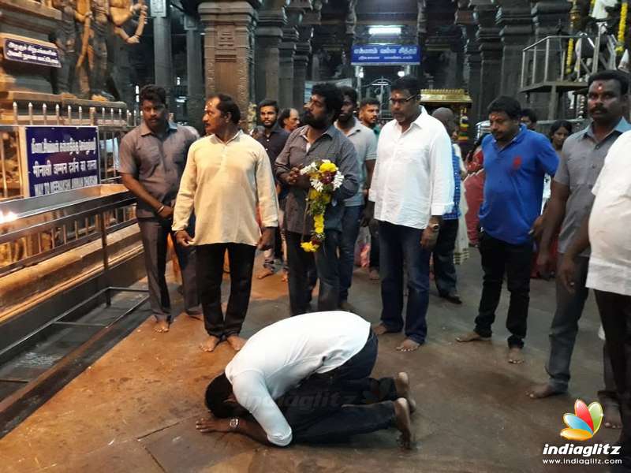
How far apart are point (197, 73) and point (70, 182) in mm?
13737

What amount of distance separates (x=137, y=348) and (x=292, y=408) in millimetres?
1685

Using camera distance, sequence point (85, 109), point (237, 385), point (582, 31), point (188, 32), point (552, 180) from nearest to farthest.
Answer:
point (237, 385) < point (552, 180) < point (85, 109) < point (582, 31) < point (188, 32)

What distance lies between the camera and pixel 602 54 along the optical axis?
871 cm

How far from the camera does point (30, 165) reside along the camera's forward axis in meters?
3.68

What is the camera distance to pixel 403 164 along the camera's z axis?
342cm

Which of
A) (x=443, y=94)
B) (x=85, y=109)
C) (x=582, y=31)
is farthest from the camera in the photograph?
(x=443, y=94)

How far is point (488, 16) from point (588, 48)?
4.12m

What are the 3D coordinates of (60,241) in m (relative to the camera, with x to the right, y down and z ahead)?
(-2.16, 0.04, 4.40)

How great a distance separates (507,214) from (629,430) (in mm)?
1529

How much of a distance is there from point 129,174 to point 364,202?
75.9 inches

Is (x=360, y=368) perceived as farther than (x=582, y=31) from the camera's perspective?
No

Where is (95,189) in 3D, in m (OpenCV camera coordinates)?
(-1.76, -0.37, 4.15)

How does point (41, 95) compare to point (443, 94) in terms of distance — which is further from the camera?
point (443, 94)

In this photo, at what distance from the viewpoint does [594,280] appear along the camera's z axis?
2.17 meters

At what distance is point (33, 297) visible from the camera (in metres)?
3.93

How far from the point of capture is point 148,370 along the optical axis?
10.8ft

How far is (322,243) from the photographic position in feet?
11.5

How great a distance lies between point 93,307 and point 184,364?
5.52 ft

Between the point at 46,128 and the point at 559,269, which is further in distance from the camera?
the point at 46,128

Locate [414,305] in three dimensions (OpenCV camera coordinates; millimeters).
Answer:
(687, 479, 3605)

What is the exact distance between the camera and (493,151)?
3438 millimetres

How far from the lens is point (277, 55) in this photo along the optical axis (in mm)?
11039
